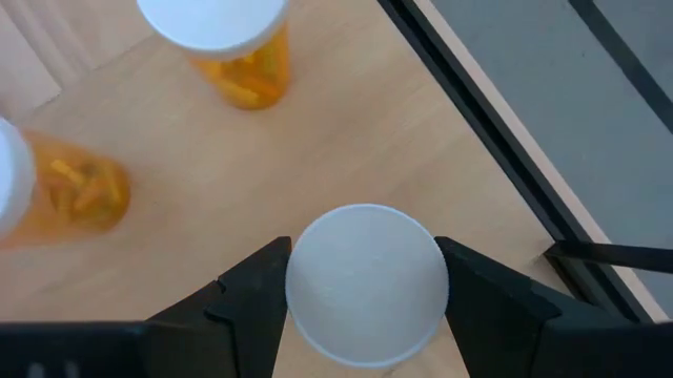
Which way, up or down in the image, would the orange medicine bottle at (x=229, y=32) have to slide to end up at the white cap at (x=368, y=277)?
down
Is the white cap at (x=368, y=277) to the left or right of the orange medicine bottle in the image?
right
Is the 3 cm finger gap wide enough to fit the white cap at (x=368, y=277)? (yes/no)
no
